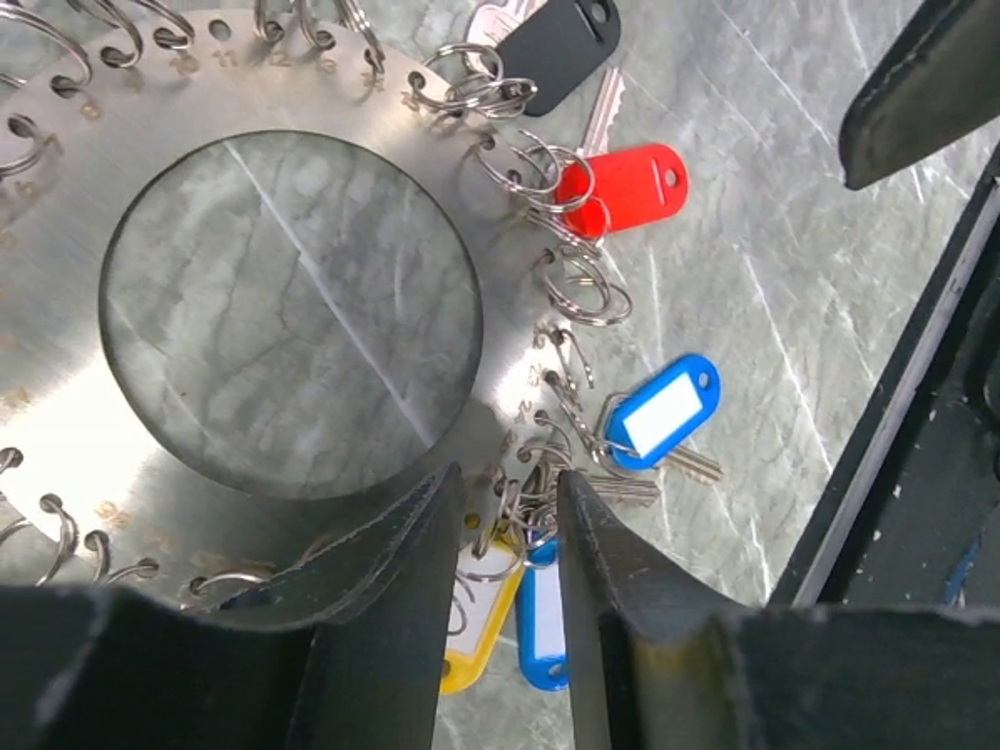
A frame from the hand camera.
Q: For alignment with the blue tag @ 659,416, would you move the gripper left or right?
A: right
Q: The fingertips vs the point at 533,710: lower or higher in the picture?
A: higher
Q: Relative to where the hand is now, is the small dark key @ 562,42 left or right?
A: right
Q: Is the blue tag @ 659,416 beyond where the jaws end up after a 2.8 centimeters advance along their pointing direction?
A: yep
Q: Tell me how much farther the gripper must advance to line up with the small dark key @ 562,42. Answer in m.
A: roughly 0.115 meters
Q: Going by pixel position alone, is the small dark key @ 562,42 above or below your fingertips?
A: above
